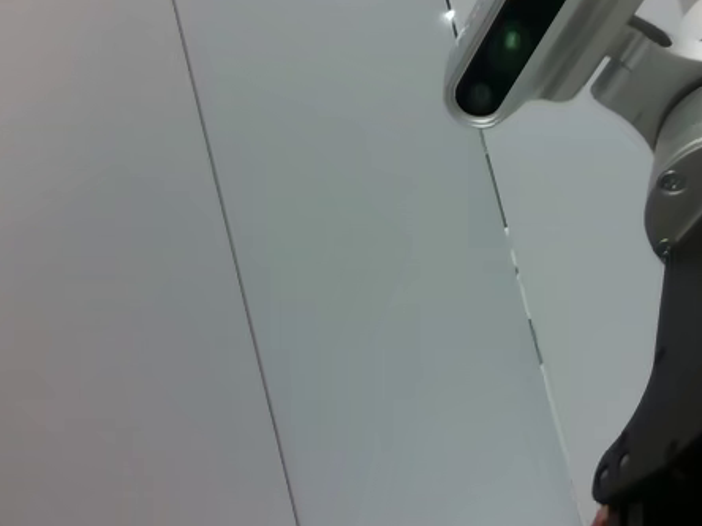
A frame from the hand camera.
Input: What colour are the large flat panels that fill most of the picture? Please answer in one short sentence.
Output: The large flat panels are pale grey.
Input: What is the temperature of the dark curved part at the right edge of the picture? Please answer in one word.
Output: Unknown
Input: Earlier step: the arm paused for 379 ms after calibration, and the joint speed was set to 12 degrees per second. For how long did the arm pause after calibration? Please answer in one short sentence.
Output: The arm paused for 379 ms after calibration.
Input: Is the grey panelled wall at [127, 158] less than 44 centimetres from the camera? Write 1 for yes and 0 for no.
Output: 0
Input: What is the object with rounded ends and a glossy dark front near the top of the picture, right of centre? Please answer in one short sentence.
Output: It appears to be a camera or sensor module in a silver housing.
